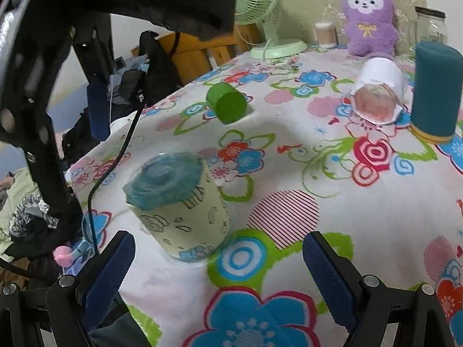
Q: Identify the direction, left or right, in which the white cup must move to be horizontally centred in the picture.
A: left
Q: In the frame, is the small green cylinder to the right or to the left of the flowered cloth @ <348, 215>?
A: left
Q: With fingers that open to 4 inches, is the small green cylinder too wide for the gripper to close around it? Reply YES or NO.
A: NO.
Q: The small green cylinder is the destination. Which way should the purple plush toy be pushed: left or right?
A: left
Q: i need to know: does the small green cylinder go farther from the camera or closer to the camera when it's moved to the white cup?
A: closer
